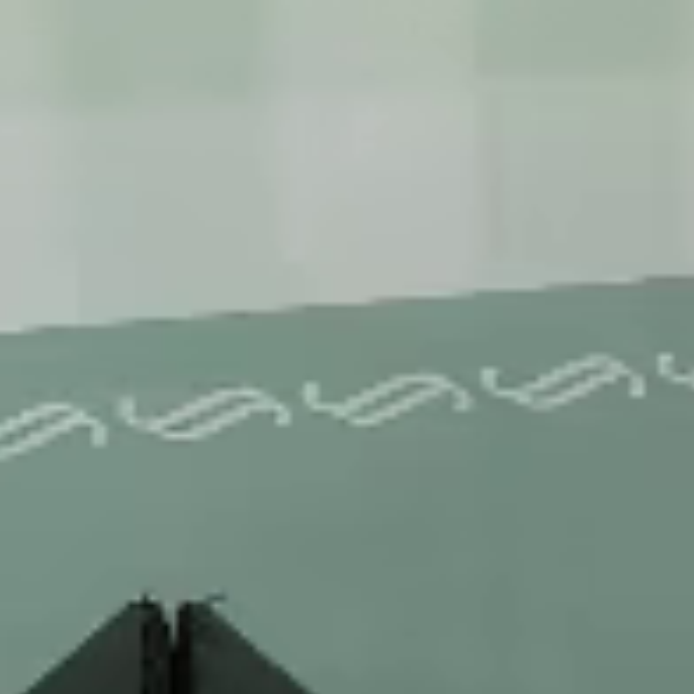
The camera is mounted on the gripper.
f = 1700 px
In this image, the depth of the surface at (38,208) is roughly 31 centimetres.
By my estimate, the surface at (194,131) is 32 centimetres from the camera.
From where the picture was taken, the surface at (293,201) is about 32 centimetres away.
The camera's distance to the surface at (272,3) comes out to 32 centimetres.
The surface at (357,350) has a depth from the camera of 33 centimetres.
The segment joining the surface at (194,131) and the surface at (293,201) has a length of 2 centimetres.
